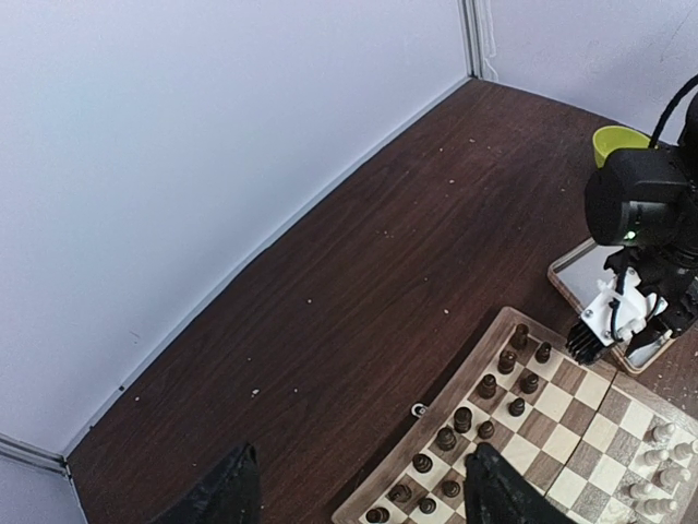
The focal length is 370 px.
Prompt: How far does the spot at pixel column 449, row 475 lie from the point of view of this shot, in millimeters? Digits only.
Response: 296

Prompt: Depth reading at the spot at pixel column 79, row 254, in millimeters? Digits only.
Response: 382

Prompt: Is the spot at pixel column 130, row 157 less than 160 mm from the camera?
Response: no

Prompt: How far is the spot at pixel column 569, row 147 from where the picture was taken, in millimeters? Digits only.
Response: 523

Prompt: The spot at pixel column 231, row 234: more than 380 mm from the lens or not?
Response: yes

